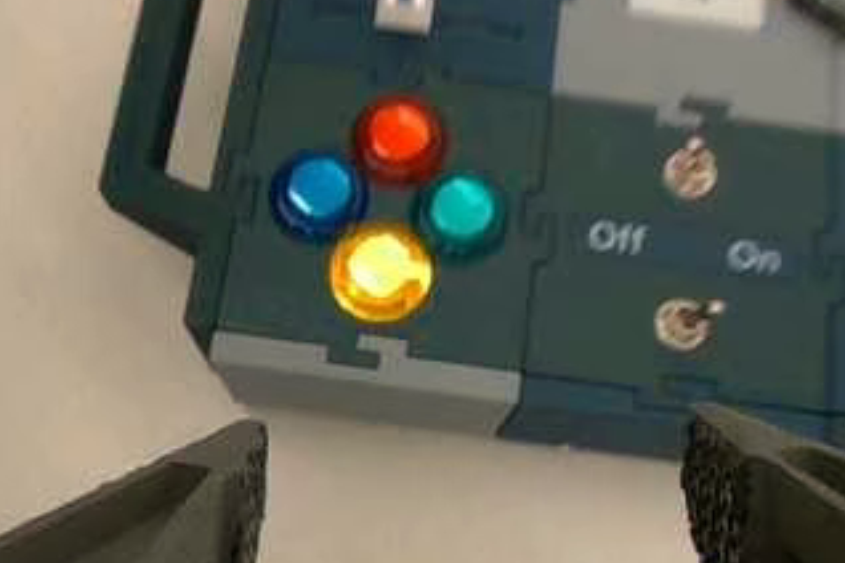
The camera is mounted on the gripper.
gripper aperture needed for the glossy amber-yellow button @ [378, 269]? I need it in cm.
About 3.4 cm.
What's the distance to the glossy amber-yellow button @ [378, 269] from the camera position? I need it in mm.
About 358 mm.
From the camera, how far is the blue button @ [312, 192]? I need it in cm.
About 36.5 cm.
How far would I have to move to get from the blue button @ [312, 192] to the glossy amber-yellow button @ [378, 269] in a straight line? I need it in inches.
About 1.3 in.
